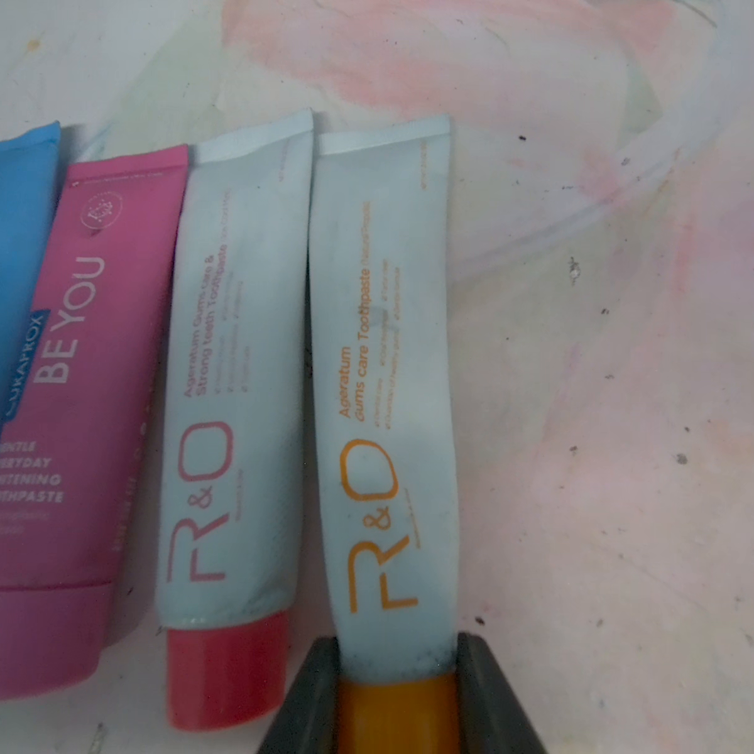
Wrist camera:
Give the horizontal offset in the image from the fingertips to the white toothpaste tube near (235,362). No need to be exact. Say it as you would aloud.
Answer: forty-two millimetres to the left
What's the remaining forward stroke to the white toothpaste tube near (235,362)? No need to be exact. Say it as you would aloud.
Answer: forty millimetres
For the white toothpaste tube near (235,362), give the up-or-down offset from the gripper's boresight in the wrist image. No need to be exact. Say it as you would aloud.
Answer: forty-six millimetres up
